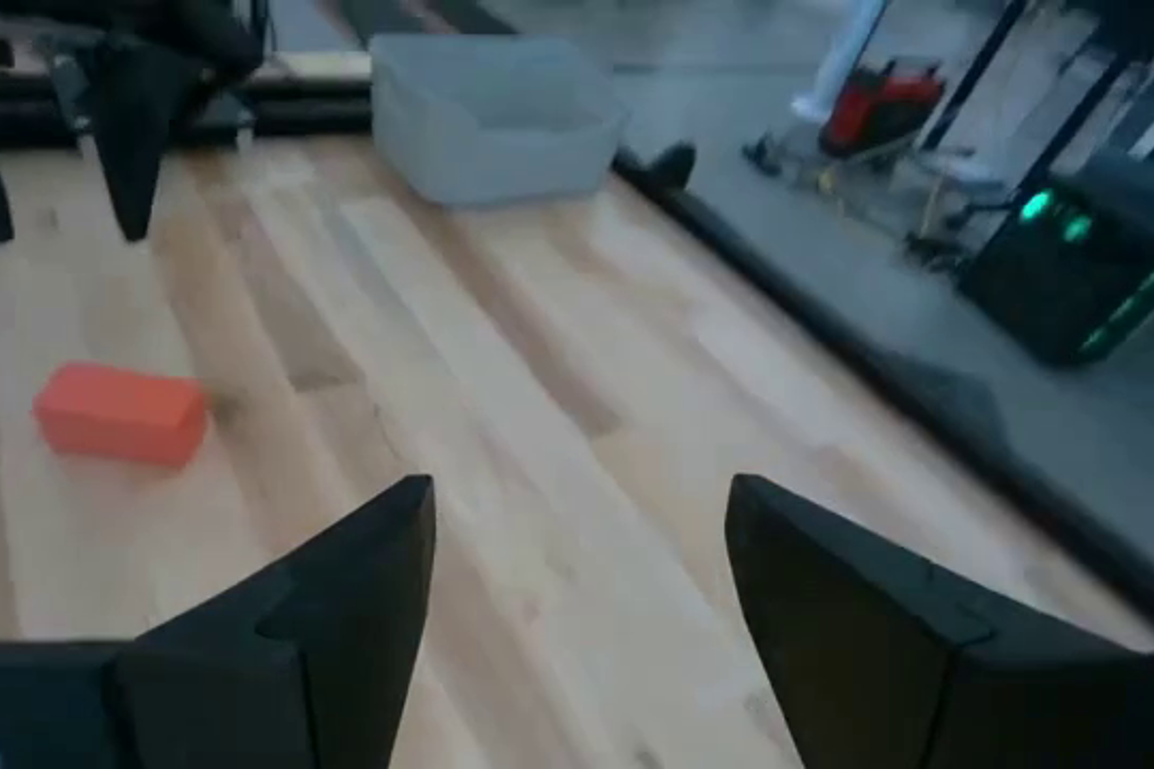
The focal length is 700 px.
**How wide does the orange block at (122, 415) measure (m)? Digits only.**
0.038

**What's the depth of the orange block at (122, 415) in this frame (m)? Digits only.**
0.298

